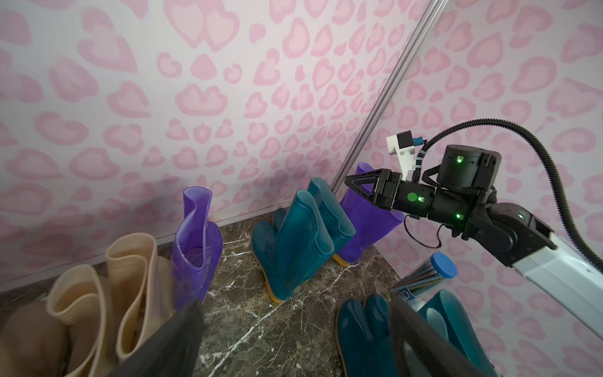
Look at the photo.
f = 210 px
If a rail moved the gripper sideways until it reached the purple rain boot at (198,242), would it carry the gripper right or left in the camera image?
left

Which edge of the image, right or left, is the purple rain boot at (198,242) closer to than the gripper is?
left

